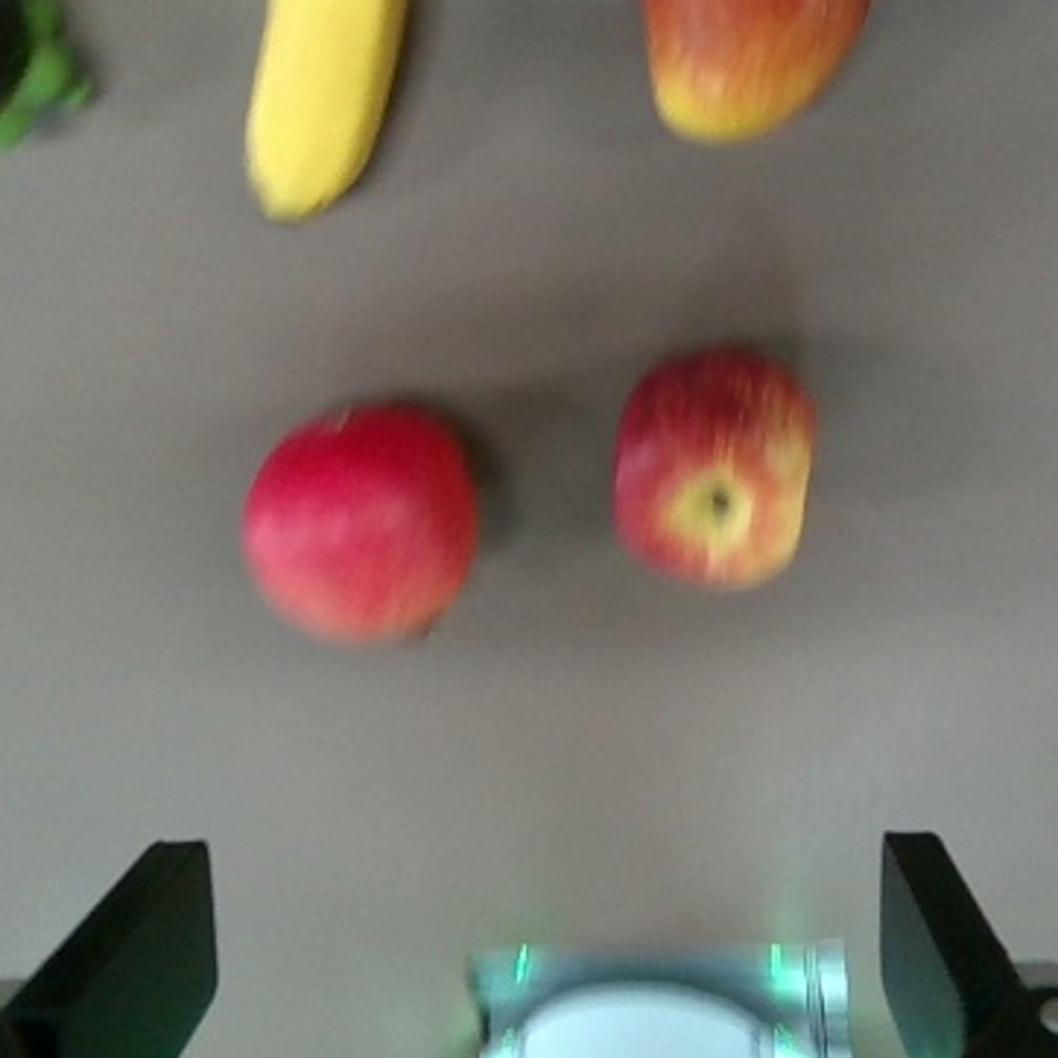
<question>If you cut the photo in half but wanted to keep the apple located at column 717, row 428, which half would you keep, left or right?</question>
<answer>right</answer>
<question>For someone standing in front of the camera and facing it, is the apple to their right or left?</question>
<answer>left</answer>
